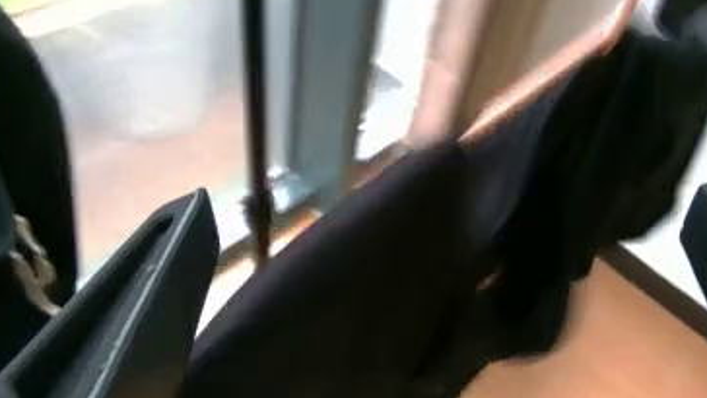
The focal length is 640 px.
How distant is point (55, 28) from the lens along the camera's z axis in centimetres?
103.4

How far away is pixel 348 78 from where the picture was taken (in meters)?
1.350

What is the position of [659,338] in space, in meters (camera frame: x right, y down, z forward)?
(0.795, 0.362, 1.551)

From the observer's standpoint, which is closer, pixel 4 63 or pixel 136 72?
pixel 4 63

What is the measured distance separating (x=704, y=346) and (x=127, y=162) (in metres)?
1.455

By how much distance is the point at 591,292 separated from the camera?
163.2 cm

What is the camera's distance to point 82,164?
122.9cm

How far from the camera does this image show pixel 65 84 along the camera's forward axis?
110.3cm

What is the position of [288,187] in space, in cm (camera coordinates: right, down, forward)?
(-16.7, -3.1, 167.0)

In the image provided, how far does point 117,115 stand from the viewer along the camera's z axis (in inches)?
47.99

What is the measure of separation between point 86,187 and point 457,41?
794 mm

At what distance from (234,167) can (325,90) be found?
0.287m

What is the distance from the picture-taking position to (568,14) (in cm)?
144.6

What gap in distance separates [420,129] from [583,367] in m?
0.708

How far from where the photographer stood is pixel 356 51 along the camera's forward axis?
1.293 meters

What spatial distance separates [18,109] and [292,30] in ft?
3.039

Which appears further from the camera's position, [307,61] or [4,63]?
[307,61]

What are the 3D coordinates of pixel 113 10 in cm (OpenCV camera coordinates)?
(-38.8, -30.7, 107.5)

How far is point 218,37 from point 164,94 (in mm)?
151

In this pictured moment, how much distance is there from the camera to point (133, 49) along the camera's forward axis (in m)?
1.148
